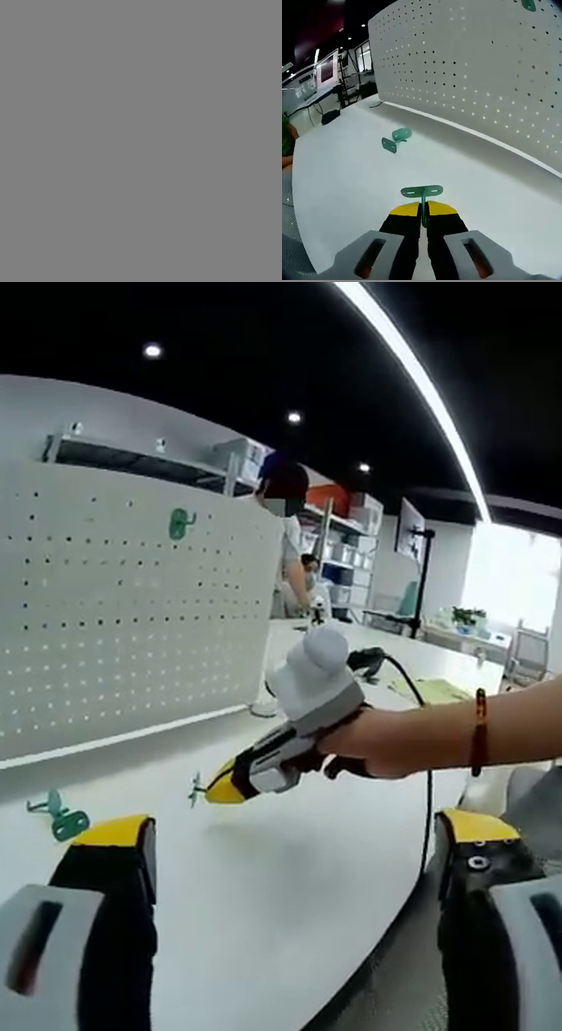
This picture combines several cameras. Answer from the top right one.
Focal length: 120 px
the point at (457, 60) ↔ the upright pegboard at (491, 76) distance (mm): 74
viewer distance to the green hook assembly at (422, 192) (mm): 121
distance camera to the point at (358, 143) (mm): 273
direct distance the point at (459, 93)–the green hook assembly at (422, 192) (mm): 213
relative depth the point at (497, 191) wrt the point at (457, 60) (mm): -50
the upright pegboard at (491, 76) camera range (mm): 175
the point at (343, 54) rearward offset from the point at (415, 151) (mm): 3289
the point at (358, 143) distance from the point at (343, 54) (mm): 5903
